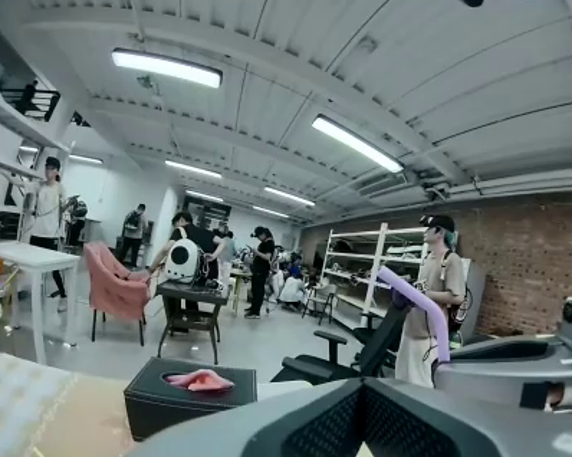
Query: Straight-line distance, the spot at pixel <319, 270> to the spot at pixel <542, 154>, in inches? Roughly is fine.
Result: 175 inches
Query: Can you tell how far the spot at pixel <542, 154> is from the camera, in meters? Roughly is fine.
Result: 1.39 meters
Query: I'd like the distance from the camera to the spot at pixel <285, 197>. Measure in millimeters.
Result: 5558 millimeters
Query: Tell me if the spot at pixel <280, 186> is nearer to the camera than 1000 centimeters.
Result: yes
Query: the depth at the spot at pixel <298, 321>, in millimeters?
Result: 3725 millimeters
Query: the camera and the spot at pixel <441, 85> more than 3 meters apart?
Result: no
